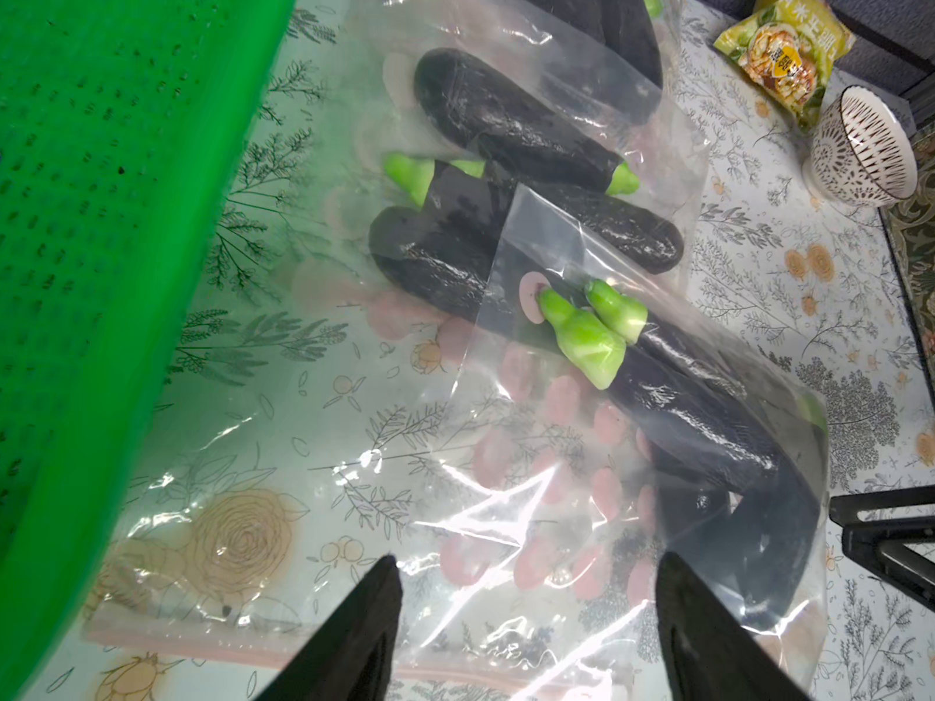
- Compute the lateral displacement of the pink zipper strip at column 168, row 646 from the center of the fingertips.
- Left: 14.6cm.
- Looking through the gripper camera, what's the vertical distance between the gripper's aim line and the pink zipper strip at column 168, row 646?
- Down: 8.7cm.
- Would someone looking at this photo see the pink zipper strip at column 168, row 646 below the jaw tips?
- Yes.
